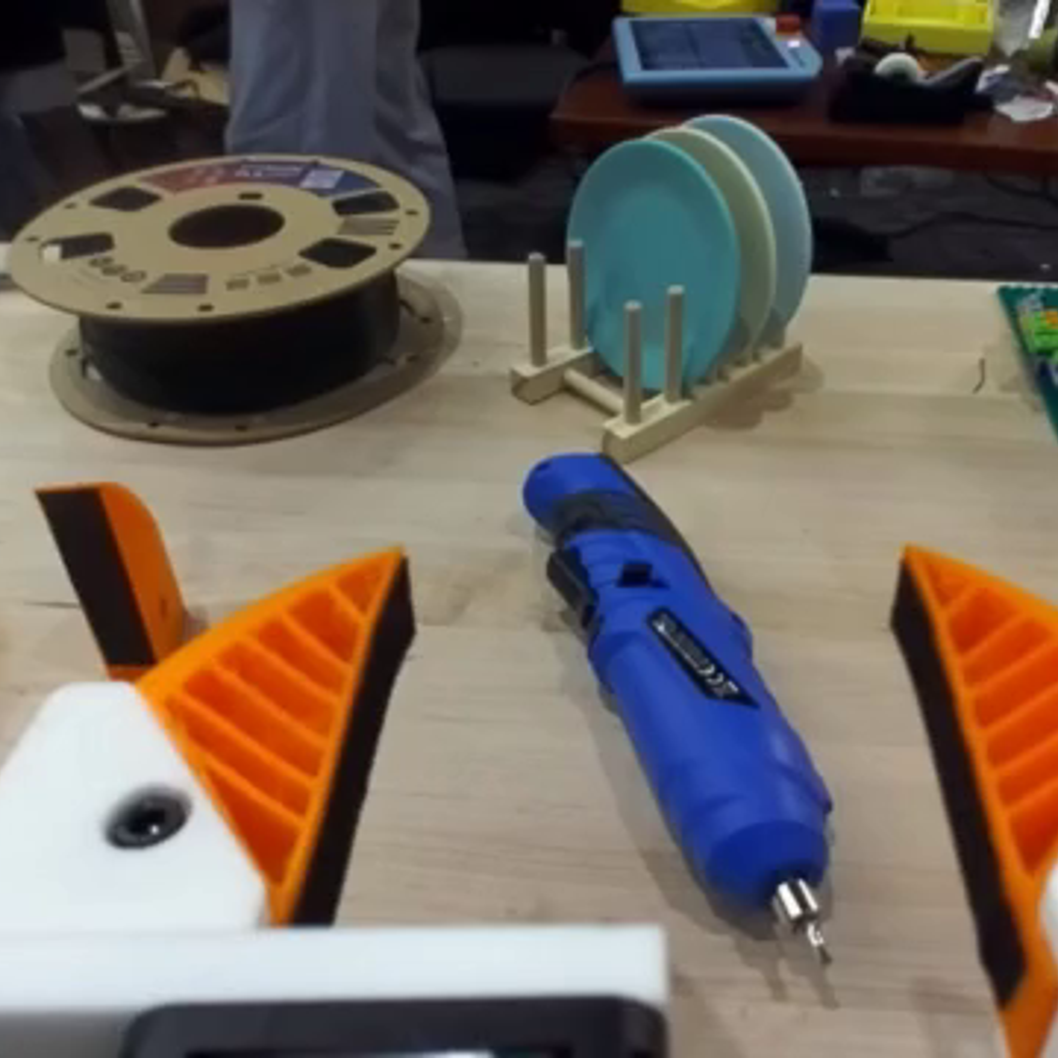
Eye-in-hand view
breadth of the blue cylindrical electric screwdriver at pixel (739, 789) = 4 cm
